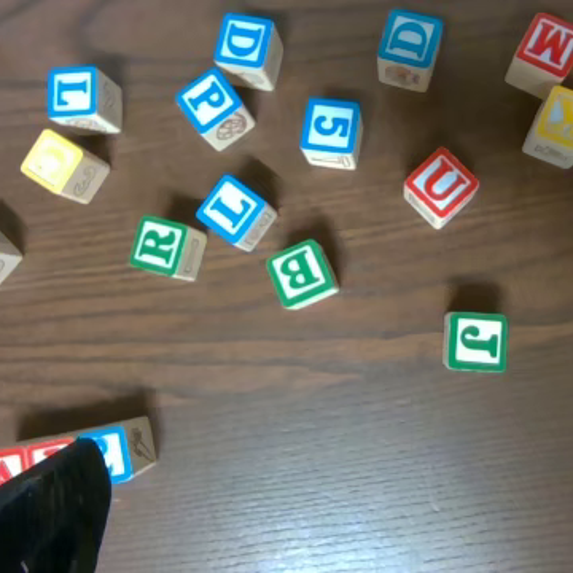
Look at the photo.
Q1. How much should the claw move across and up or down to aim at the wooden block at (61, 166)? Answer in cm.
A1. 17 cm left; 1 cm up.

Q2. How much farther forward along the approach axis is the yellow-topped cube at (562, 132) than the fingertips? Answer in cm.
A2. Roughly 21 cm.

Q3. In the picture from the camera on the wrist, what's the up/down difference between the yellow-topped cube at (562, 132) and the gripper's direction line? Answer in cm.
A3. 3 cm up.

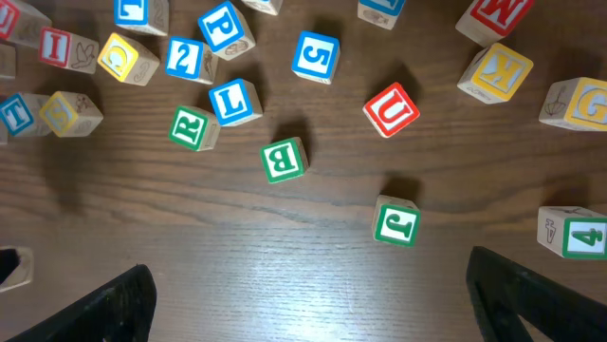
Q4. How much should the claw move across and up or down to aim at the pale pineapple block at (127, 60)? Answer in cm.
A4. 14 cm left; 5 cm up.

Q5. How much farther forward along the approach axis is the pale pineapple block at (127, 60) than the fingertips? Answer in cm.
A5. Roughly 19 cm.

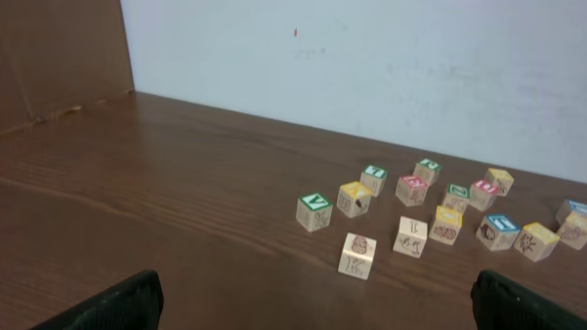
Q6. How much farther forward along the approach axis is the pale pineapple block at (447, 220) than the fingertips? Answer in cm.
A6. Roughly 24 cm.

